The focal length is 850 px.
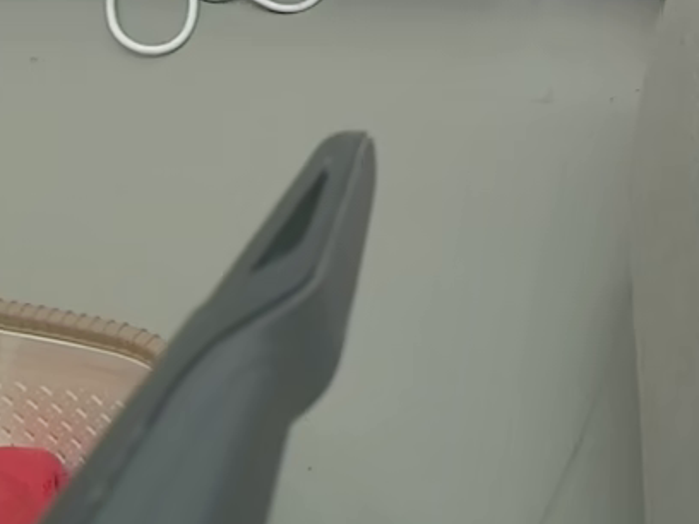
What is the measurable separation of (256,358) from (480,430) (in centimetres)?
44.1

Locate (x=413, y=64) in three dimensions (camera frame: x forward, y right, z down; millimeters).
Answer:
(688, 51, -164)

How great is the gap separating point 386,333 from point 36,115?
1.103 feet

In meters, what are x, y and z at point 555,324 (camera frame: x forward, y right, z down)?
(0.535, 0.131, 0.041)

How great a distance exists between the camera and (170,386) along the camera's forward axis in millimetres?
79

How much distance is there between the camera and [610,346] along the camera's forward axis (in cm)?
52.0

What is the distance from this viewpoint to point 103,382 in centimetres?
40.9

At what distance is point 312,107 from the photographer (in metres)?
0.671

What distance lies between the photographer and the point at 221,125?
667 millimetres

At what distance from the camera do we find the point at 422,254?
0.579 metres

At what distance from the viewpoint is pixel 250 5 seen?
0.749 m

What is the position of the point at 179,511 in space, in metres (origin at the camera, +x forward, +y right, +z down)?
(0.071, -0.012, 0.018)

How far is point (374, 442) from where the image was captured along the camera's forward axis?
1.676ft

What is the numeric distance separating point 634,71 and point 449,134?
17.1cm

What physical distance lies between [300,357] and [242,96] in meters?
0.619

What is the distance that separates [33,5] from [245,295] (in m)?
0.773

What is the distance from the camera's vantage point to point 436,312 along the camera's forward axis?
55.3cm

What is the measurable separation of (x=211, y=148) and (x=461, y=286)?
0.224 meters
